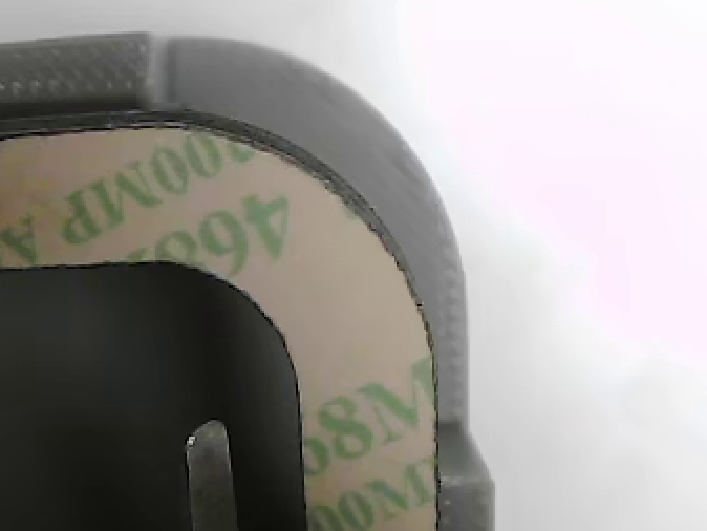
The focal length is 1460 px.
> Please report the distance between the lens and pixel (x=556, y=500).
That's 8.7 inches.
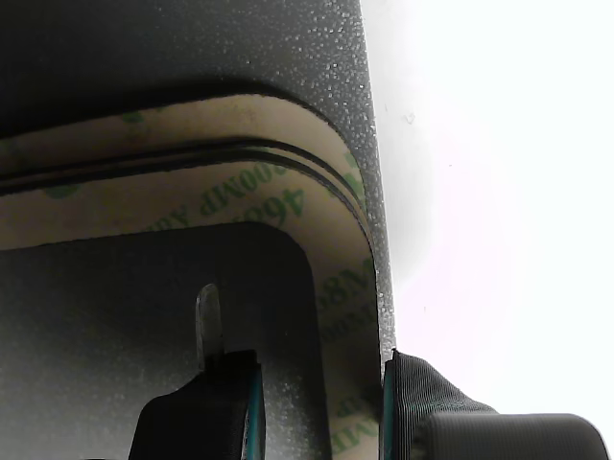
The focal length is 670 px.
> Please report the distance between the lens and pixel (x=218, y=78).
That's 5.0 inches.
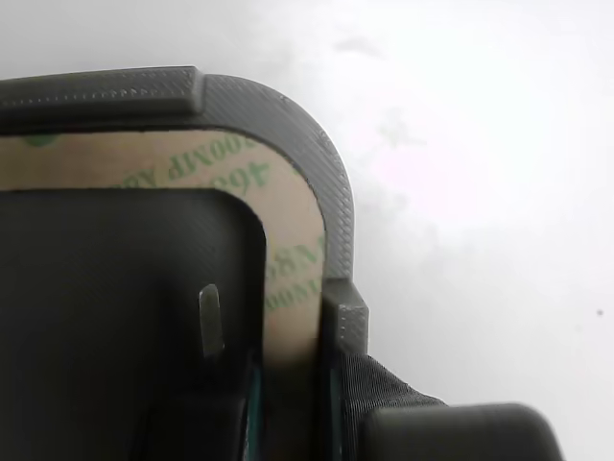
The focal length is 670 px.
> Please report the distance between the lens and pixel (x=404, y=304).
That's 8.1 inches.
